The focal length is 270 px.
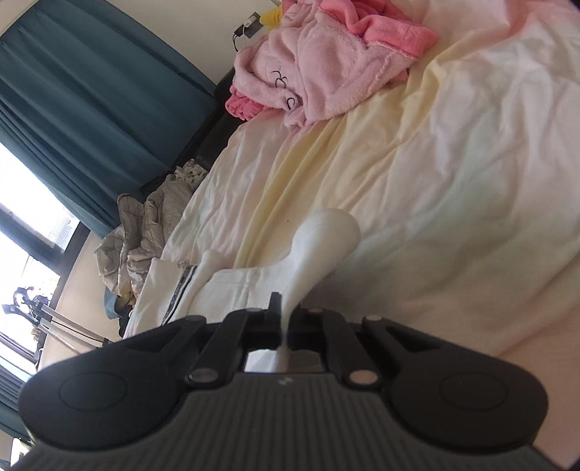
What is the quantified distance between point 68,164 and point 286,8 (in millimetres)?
1378

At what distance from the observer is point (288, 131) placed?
479mm

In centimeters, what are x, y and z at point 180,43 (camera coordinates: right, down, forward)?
(-67.6, -124.8, 135.4)

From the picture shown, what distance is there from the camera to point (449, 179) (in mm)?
182

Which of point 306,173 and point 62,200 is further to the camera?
point 62,200

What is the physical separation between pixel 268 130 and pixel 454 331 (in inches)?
19.11

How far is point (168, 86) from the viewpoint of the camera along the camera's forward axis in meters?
1.468

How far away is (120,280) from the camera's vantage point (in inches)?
41.78

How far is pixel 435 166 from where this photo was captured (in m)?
0.198

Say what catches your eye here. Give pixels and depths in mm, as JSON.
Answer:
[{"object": "pink fleece garment", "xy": [326, 65], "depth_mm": 332}, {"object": "teal curtains", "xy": [90, 101], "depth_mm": 1174}, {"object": "pale sheet", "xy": [435, 163], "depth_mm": 200}]

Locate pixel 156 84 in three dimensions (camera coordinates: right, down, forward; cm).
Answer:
(-82.6, -96.7, 141.8)

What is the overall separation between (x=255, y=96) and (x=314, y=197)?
377 mm

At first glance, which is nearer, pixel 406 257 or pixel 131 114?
pixel 406 257

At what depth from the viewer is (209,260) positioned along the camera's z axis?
36.1cm

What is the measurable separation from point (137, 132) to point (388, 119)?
1575mm

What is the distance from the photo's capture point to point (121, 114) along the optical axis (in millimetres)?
1310

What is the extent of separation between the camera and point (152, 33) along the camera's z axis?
4.253 feet

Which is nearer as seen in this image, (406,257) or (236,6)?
(406,257)
